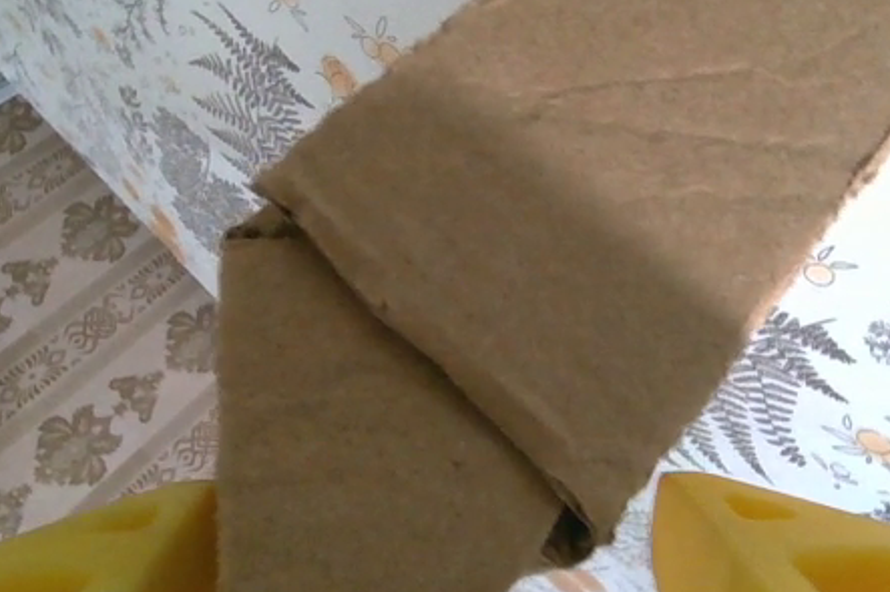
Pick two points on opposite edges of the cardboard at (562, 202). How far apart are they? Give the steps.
Real span ≈ 4.4 cm
Edges: (387, 77), (746, 334)
Span in pixels = √((746 - 387)² + (334 - 77)²) = 442 px
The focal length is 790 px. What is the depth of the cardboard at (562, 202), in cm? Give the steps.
Distance from the camera = focal length × real span / span in pixels = 790 × 4.4 / 442 = 7.9 cm
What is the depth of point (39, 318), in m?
0.69
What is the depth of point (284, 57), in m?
0.33
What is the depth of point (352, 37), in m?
0.29
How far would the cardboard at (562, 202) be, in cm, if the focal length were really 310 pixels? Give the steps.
Distance from the camera = focal length × real span / span in pixels = 310 × 4.4 / 442 = 3.1 cm
